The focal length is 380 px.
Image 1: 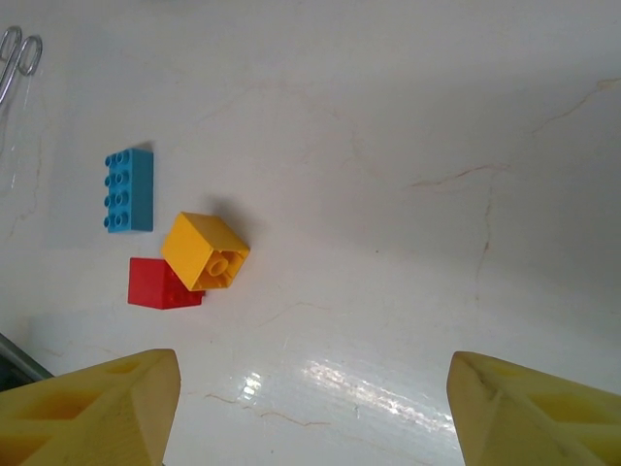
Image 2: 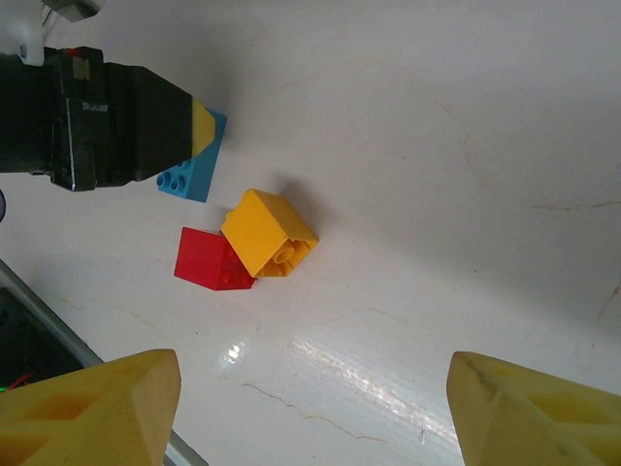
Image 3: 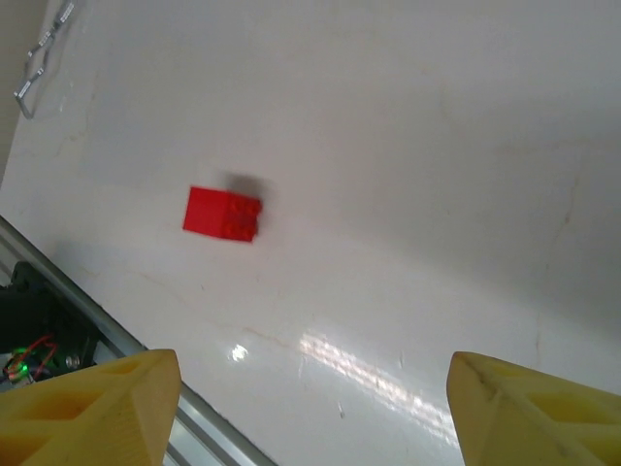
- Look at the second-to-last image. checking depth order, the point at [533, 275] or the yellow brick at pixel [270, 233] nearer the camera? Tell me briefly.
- The point at [533, 275], I think.
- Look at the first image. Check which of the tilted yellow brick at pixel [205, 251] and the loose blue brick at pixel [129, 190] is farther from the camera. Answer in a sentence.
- I think the loose blue brick.
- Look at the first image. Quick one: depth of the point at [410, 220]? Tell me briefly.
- Approximately 18.5 centimeters.
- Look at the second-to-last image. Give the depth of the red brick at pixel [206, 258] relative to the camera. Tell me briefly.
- Maybe 22.4 centimeters.
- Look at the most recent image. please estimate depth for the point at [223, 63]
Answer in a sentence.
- I'd estimate 30.6 centimeters.
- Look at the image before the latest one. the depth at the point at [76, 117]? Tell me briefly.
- Maybe 17.0 centimeters.
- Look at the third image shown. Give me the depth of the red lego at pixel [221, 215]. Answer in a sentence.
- That's 24.3 centimeters.
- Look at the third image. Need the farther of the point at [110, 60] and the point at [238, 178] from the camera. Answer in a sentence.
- The point at [110, 60] is farther.
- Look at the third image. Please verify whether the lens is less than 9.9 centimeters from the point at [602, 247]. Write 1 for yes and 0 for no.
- 0
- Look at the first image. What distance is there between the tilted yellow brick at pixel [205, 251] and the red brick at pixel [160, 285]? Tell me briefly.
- Estimated: 4.5 centimeters.
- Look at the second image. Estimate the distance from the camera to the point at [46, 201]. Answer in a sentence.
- The depth is 40.6 centimeters.
